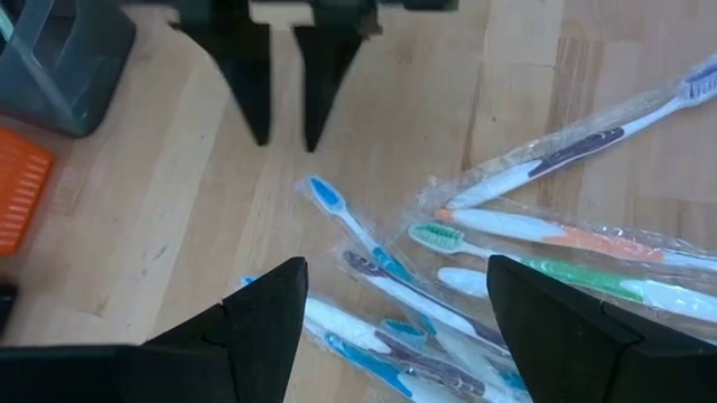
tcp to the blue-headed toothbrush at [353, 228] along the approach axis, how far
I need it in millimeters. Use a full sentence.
The remaining forward travel before the fingers are even with the blue-headed toothbrush at [353, 228] is 121 mm.
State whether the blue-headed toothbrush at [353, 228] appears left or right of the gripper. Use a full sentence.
Measured against the claw, the blue-headed toothbrush at [353, 228] lies left.
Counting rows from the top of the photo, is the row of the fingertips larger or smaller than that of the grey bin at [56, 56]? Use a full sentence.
The row number is larger for the fingertips.
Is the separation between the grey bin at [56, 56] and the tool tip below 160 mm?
No.
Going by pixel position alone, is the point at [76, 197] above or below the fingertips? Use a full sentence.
The point at [76, 197] appears above the fingertips in the image.
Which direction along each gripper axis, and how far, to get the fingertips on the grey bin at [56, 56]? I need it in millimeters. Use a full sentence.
In the end effector's own frame, reaching the grey bin at [56, 56] takes a move of 237 mm to the left, 68 mm up and 190 mm forward.
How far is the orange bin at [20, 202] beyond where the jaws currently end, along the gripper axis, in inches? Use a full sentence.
The forward distance from the fingertips along the gripper's pointing direction to the orange bin at [20, 202] is 7.0 in.
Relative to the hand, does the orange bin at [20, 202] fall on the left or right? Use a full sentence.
For alignment with the orange bin at [20, 202], the direction of travel is left.
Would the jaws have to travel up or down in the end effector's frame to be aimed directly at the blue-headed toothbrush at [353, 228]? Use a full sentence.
In gripper coordinates, the vertical direction toward the blue-headed toothbrush at [353, 228] is down.
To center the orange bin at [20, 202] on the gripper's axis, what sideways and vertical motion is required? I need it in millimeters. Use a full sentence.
The in-plane displacement from the gripper axis to the orange bin at [20, 202] amounts to 288 mm to the left and 42 mm down.
